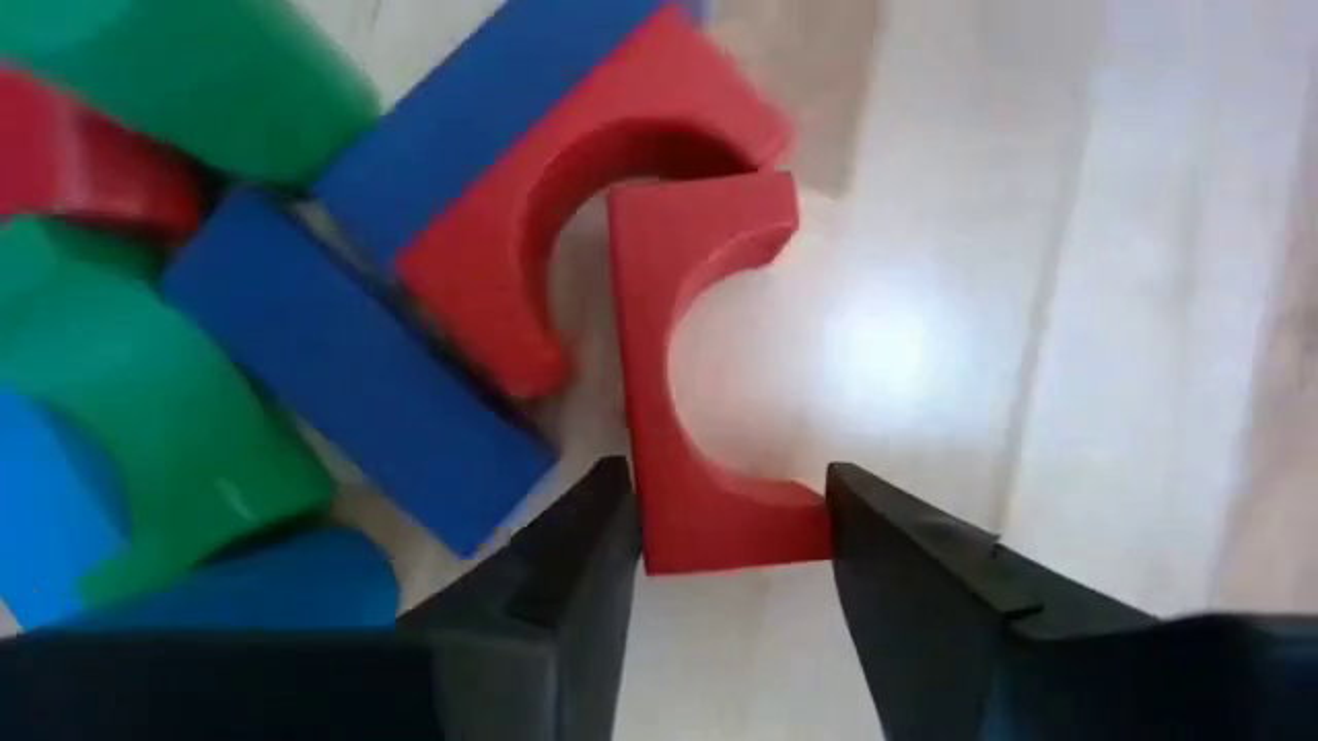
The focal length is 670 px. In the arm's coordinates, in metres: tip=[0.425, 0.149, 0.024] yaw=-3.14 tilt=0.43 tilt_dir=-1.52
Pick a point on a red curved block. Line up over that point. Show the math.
Red curved block: at (703, 229)
Spot straight below the gripper: (735, 490)
Error right in the picture: about -0.006 m
Error up in the picture: about 0.040 m
Picture right, in the arm's axes = (cos(yaw), sin(yaw)) = (cos(-3.14), sin(-3.14)) = (-1.000, -0.002)
Picture up, in the arm's axes = (-sin(yaw), cos(yaw)) = (0.002, -1.000)
Move = error right * picture right + error up * picture up = -0.006 * (-1.000, -0.002) + 0.040 * (0.002, -1.000) = (0.006, -0.040) m
Goal = tip + move = (0.425, 0.149) + (0.006, -0.040) = (0.431, 0.109) m
Length of the move = sqrt(0.006^2 + (-0.040)^2) = 0.040 m
Lined up before moving (within 0.02 m)? 0.040 >= 0.02, so no
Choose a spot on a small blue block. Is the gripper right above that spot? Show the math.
Small blue block: at (281, 305)
Spot straight below the gripper: (735, 490)
Error right in the picture: about -0.080 m
Error up in the picture: about 0.031 m
Picture right, in the arm's axes = (cos(yaw), sin(yaw)) = (cos(-3.14), sin(-3.14)) = (-1.000, -0.002)
Picture up, in the arm's axes = (-sin(yaw), cos(yaw)) = (0.002, -1.000)
Move = error right * picture right + error up * picture up = -0.080 * (-1.000, -0.002) + 0.031 * (0.002, -1.000) = (0.080, -0.031) m
Goal = tip + move = (0.425, 0.149) + (0.080, -0.031) = (0.505, 0.118) m
Length of the move = sqrt(0.080^2 + (-0.031)^2) = 0.086 m
Lined up (within 0.02 m)? 0.086 >= 0.02, so no
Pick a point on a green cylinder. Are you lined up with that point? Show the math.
Green cylinder: at (221, 75)
Spot straight below the gripper: (735, 490)
Error right in the picture: about -0.071 m
Error up in the picture: about 0.057 m
Picture right, in the arm's axes = (cos(yaw), sin(yaw)) = (cos(-3.14), sin(-3.14)) = (-1.000, -0.002)
Picture up, in the arm's axes = (-sin(yaw), cos(yaw)) = (0.002, -1.000)
Move = error right * picture right + error up * picture up = -0.071 * (-1.000, -0.002) + 0.057 * (0.002, -1.000) = (0.071, -0.057) m
Goal = tip + move = (0.425, 0.149) + (0.071, -0.057) = (0.496, 0.092) m
Length of the move = sqrt(0.071^2 + (-0.057)^2) = 0.091 m
Lined up (within 0.02 m)? 0.091 >= 0.02, so no
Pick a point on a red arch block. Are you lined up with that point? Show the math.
Red arch block: at (89, 173)
Spot straight below the gripper: (735, 490)
Error right in the picture: about -0.105 m
Error up in the picture: about 0.050 m
Picture right, in the arm's axes = (cos(yaw), sin(yaw)) = (cos(-3.14), sin(-3.14)) = (-1.000, -0.002)
Picture up, in the arm's axes = (-sin(yaw), cos(yaw)) = (0.002, -1.000)
Move = error right * picture right + error up * picture up = -0.105 * (-1.000, -0.002) + 0.050 * (0.002, -1.000) = (0.105, -0.050) m
Goal = tip + move = (0.425, 0.149) + (0.105, -0.050) = (0.530, 0.099) m
Length of the move = sqrt(0.105^2 + (-0.050)^2) = 0.116 m
Lined up (within 0.02 m)? 0.116 >= 0.02, so no
